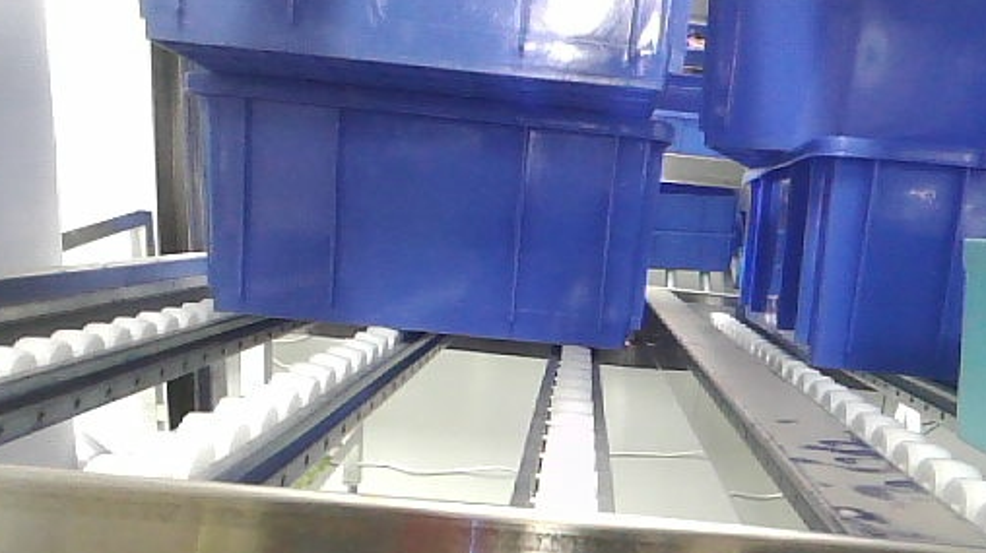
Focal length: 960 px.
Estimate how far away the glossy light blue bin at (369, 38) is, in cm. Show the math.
True size: about 34.4 cm
Endpoints: (152, 38), (684, 38)
Apparent size = 684 - 152 = 532 px
Distance = focal length * true size / apparent size = 960 * 34.4 / 532 = 62.1 cm
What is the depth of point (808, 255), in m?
0.742
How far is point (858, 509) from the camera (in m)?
0.350
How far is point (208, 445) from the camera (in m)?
0.431
